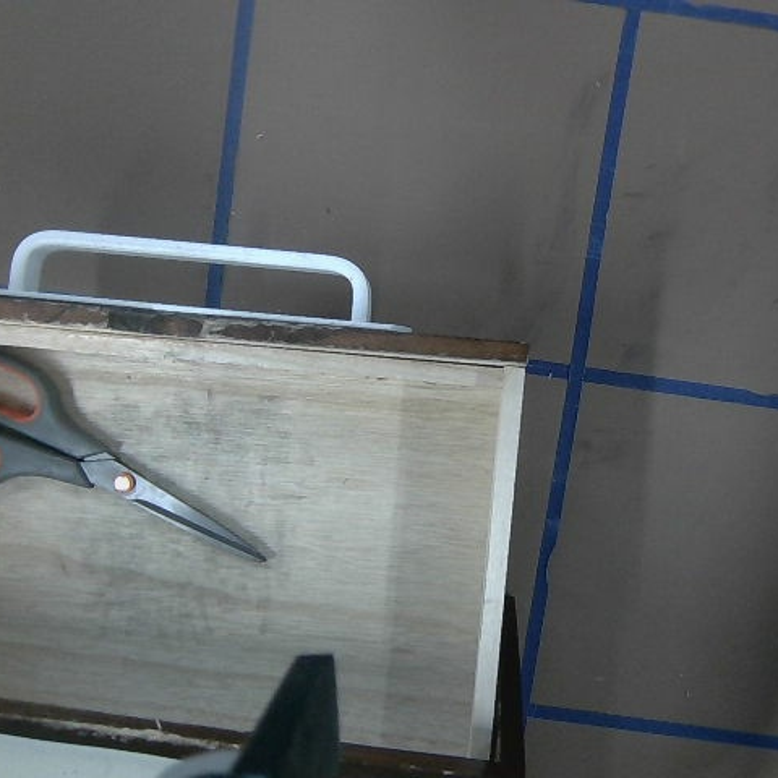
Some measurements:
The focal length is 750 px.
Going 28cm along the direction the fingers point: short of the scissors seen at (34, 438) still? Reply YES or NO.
NO
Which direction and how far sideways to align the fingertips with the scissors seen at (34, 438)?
left by 0.249m
